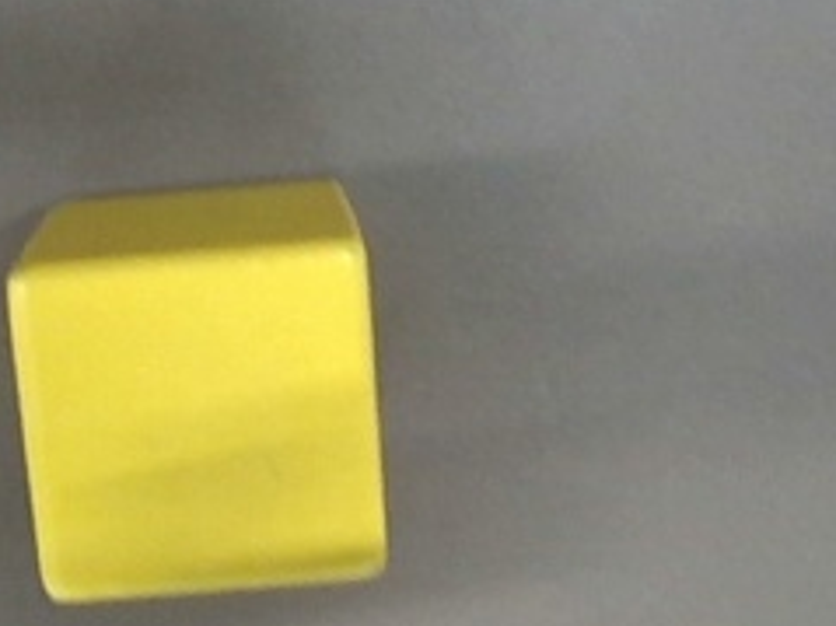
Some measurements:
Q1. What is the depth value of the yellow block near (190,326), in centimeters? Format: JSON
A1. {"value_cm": 18.5}

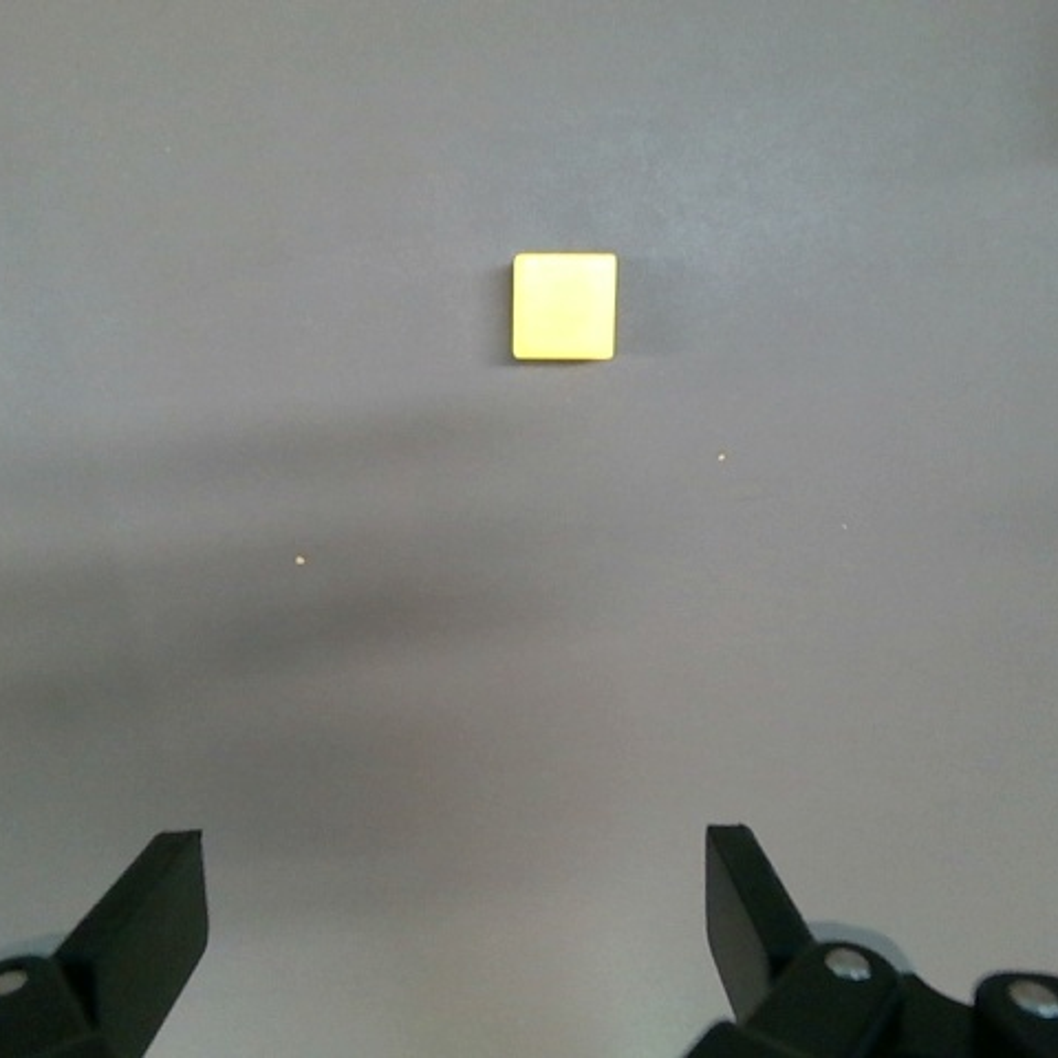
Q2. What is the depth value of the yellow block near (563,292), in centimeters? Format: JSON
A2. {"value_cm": 40.8}

